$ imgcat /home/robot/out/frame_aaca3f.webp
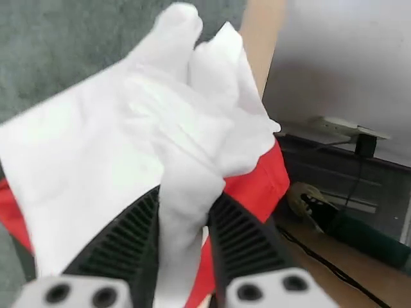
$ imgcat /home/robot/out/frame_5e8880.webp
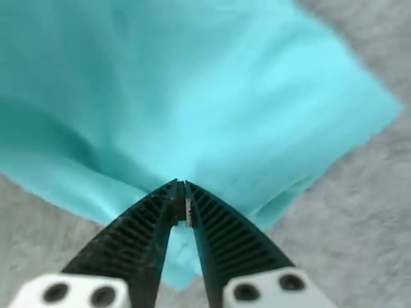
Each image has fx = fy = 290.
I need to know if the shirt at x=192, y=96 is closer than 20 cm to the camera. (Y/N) Y
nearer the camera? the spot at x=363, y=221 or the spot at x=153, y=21 The spot at x=153, y=21
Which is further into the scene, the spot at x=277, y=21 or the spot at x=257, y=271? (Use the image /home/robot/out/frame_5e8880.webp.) The spot at x=277, y=21
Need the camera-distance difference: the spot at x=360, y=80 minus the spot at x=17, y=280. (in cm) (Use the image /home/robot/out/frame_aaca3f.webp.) Approximately 21.8 cm
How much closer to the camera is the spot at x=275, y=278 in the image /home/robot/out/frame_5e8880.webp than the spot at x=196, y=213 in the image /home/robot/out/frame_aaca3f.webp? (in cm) 4.6 cm
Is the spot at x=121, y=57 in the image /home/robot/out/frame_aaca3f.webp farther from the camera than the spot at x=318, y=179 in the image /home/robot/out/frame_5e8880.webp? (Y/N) Y
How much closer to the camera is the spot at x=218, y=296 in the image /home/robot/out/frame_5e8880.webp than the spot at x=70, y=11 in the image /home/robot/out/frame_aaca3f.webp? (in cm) 15.7 cm
